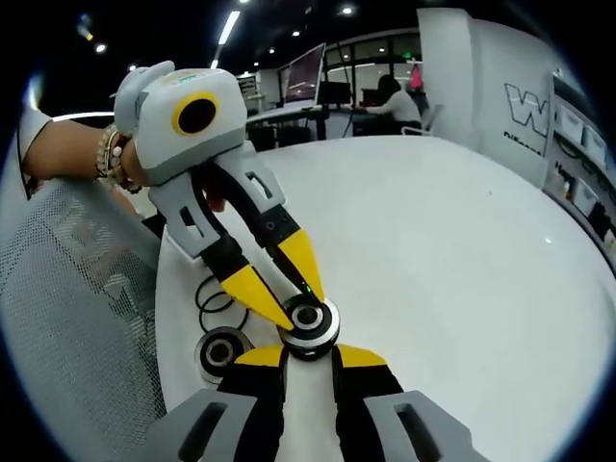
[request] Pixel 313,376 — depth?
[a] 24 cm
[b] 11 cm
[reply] b
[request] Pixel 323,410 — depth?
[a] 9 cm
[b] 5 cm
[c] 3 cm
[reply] a
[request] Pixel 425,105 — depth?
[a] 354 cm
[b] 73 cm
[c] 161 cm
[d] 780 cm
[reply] c
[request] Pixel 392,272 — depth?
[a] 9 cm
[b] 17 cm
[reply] b
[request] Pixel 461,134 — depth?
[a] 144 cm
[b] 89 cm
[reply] a
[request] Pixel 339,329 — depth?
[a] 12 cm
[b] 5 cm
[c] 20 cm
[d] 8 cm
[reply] a
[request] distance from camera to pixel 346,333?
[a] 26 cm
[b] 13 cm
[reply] b
